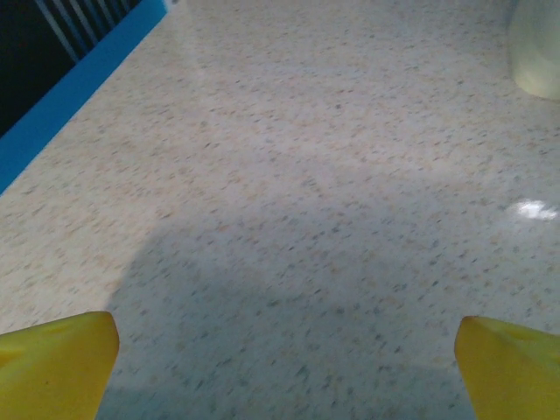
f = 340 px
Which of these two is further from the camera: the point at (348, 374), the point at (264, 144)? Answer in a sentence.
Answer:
Of the point at (348, 374) and the point at (264, 144), the camera is farther from the point at (264, 144).
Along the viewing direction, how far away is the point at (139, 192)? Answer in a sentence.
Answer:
As far as I can tell, the point at (139, 192) is 9.1 inches from the camera.
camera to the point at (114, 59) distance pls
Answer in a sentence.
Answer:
Relative to the camera, the point at (114, 59) sits at a depth of 13.9 inches.
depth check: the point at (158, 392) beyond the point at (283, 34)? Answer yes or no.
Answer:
no
